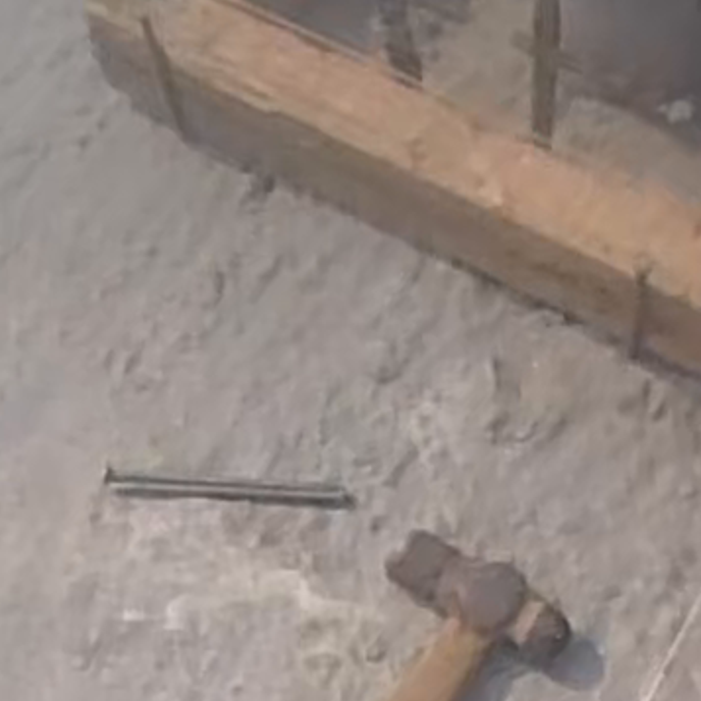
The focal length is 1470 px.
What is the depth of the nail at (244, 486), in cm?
64.1
